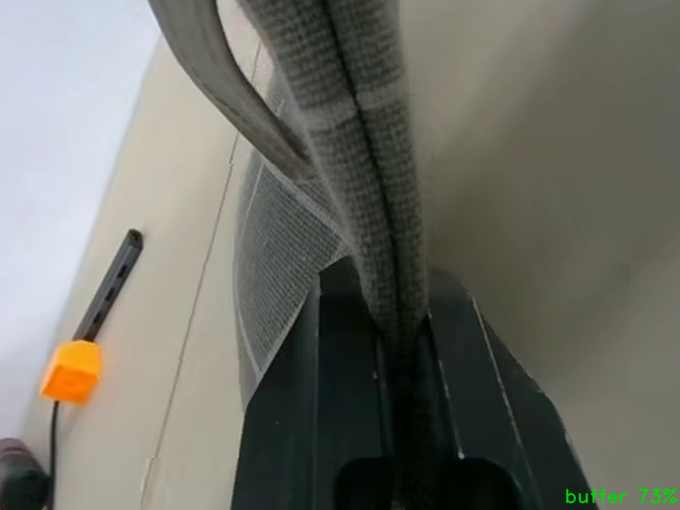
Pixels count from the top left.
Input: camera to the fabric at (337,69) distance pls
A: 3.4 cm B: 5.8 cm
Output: B
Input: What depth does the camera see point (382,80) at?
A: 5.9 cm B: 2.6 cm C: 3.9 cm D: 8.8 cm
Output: A
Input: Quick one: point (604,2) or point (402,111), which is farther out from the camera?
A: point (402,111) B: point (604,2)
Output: B
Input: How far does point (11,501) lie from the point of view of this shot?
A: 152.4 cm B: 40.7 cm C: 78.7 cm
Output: B
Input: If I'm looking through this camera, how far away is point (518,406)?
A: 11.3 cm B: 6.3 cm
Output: B
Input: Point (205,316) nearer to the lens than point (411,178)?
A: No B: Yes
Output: A
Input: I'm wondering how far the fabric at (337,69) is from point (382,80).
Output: 0.4 cm
